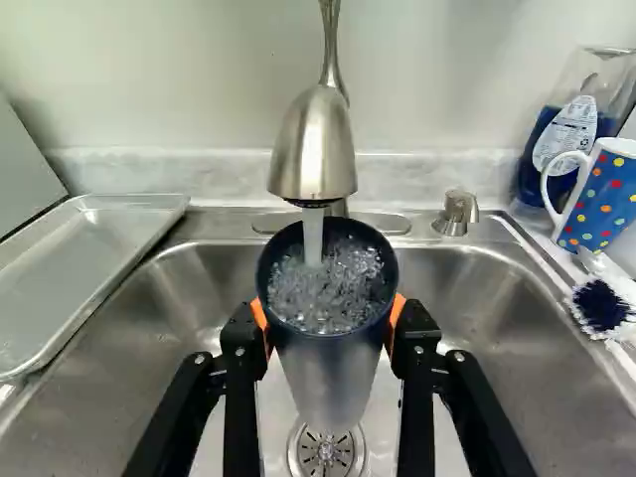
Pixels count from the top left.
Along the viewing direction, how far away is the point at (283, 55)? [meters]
0.340 m
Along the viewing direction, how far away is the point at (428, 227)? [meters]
0.390 m
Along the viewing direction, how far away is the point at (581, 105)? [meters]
0.295 m
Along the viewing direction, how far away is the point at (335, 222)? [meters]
0.141 m
